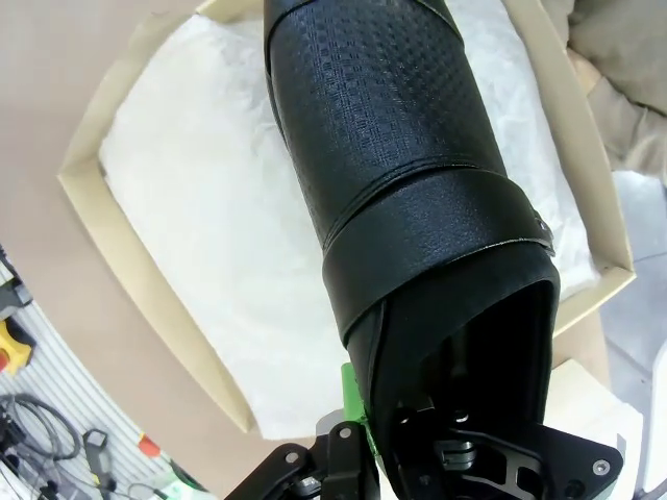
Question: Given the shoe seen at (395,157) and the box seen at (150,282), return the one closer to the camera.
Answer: The shoe is closer.

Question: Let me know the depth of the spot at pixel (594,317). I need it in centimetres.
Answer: About 39.9 cm.

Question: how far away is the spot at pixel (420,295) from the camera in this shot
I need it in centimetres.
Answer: Close to 9.2 cm.

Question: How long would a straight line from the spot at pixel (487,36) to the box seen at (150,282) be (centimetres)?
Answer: Around 38.2 cm, point to point.

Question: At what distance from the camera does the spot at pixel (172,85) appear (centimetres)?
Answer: Around 22.2 cm.

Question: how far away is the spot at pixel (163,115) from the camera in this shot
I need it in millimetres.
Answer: The spot at pixel (163,115) sits about 239 mm away.

